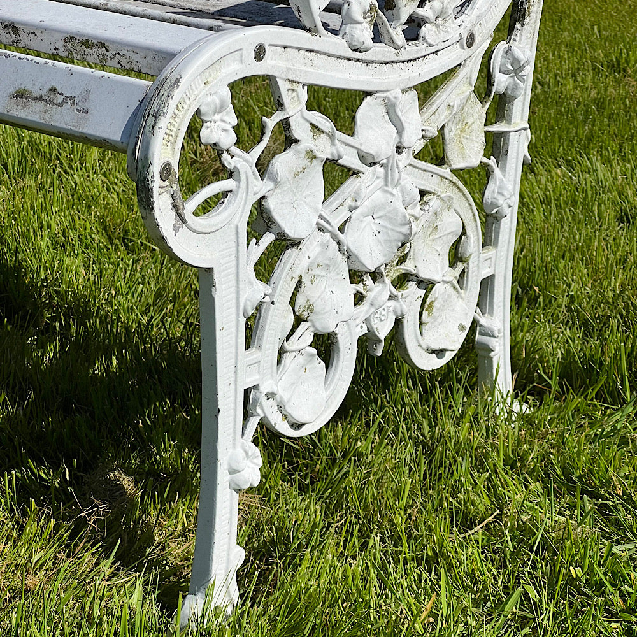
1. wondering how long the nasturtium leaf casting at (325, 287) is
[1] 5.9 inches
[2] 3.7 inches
[2]
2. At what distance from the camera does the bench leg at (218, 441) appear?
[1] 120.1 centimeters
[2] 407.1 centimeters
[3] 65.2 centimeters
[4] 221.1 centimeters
[1]
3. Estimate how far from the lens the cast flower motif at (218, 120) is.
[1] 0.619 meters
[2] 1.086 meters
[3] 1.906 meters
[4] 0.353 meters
[2]
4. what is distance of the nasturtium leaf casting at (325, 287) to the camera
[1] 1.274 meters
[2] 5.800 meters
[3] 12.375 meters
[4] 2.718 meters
[1]
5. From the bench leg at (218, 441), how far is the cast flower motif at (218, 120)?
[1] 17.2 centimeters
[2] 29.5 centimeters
[2]
